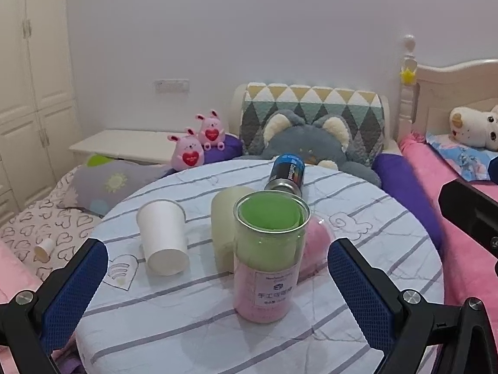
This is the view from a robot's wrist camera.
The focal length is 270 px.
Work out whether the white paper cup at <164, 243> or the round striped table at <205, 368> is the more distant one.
The white paper cup

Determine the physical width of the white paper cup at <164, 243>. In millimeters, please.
61 millimeters

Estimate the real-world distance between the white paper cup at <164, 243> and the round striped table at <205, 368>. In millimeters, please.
159 millimeters

